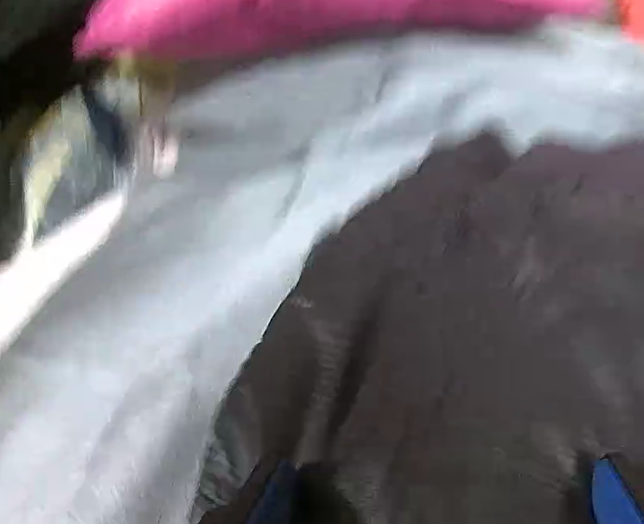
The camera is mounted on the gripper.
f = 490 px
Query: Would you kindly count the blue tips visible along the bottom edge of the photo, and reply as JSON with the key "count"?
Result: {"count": 2}
Query: I need the actual distance from the pale grey sheet at x=84, y=359 to pixel x=560, y=523, not the on-screen one.
Result: Around 237 millimetres.
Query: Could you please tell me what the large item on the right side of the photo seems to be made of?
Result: It seems to be made of a soft, dark brown fabric.
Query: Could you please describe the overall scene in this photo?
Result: The view looks down at a rumpled, dark brown piece of fabric lying on a pale, whitish-grey sheet. A bright pink, cushion-like item runs along the top, with some blurry clutter at the upper left. Two blue tips, likely parts of the gripper, show at the bottom edge.
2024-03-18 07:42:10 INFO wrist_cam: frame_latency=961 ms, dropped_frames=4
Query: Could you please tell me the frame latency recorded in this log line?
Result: The recorded frame latency is 961 ms.
